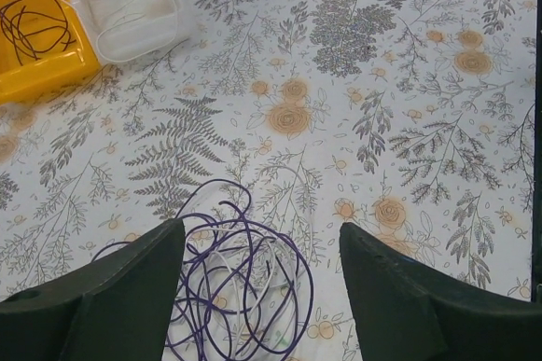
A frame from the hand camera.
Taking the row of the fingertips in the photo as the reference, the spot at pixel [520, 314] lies below it.
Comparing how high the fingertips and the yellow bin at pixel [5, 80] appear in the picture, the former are lower.
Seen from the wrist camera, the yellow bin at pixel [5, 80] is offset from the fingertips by 27.8 cm to the left.
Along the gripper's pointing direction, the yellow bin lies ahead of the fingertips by 25.0 cm.
